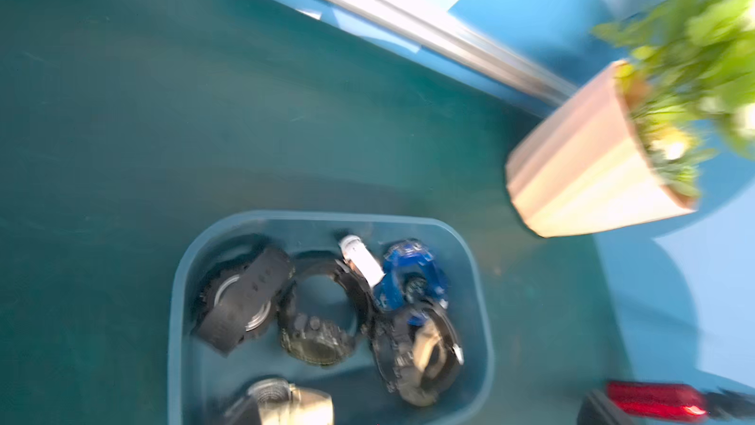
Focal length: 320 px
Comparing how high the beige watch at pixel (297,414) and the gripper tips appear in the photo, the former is lower.
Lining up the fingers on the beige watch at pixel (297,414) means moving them 8 centimeters to the left and 11 centimeters down.
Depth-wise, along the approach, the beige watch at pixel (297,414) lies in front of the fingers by 6 centimeters.
